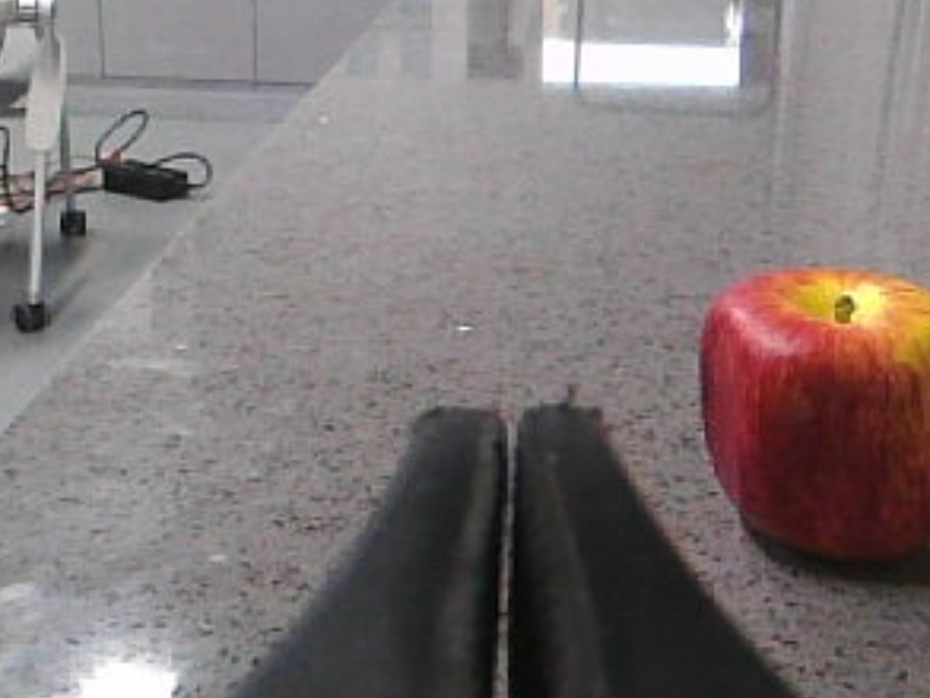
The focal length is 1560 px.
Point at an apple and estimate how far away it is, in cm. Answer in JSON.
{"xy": [836, 414], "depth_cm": 37.5}
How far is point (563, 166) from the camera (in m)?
0.75
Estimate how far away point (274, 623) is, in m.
0.37
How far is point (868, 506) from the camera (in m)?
0.38
